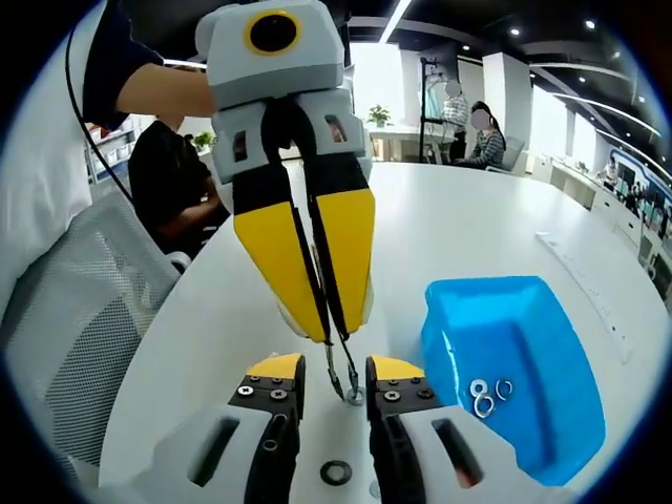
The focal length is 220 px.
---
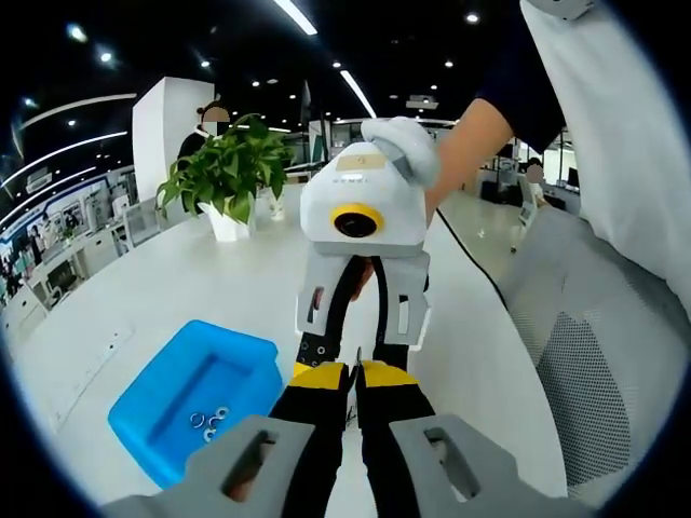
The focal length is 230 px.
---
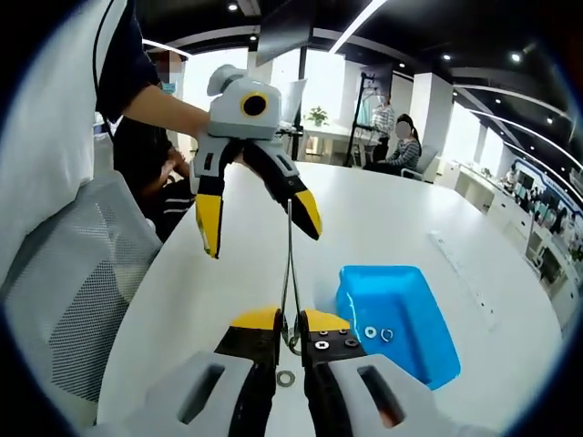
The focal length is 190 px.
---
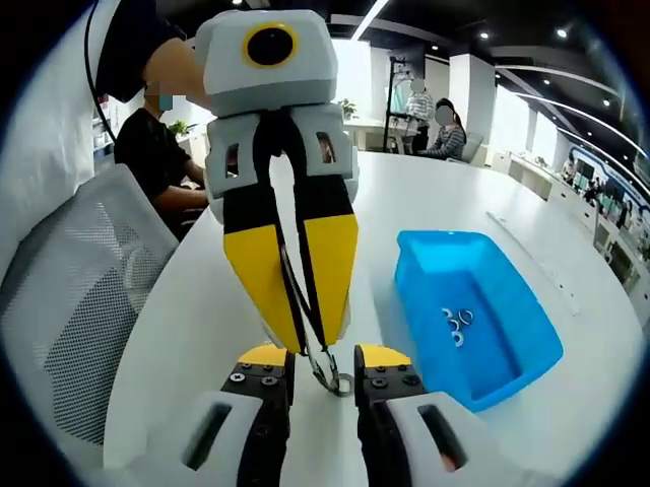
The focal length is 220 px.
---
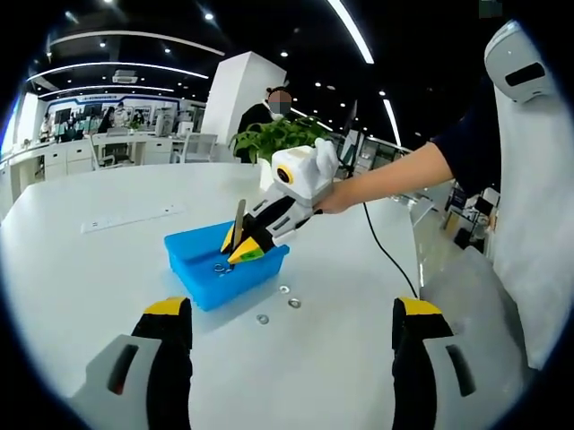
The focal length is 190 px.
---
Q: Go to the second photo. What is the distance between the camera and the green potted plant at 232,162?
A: I'd say 42.2 cm.
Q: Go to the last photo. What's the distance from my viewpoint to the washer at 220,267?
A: It's about 28.5 cm away.
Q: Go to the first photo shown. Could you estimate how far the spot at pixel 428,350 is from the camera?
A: 13.8 cm or so.
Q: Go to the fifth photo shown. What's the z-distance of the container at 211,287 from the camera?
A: About 18.8 cm from the camera.
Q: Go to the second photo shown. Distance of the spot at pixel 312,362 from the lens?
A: Estimated at 14.4 cm.
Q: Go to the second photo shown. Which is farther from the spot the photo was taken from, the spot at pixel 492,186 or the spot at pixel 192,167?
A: That's the spot at pixel 492,186.
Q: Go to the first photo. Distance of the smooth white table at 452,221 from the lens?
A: 32.3 cm.
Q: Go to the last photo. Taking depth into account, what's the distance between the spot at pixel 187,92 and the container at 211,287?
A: Estimated: 669.5 cm.
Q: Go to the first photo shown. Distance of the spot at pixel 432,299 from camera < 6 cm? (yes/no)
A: no
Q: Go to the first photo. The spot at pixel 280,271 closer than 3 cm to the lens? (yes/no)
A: no
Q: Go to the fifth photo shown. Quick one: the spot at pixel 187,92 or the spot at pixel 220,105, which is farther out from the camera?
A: I think the spot at pixel 187,92.
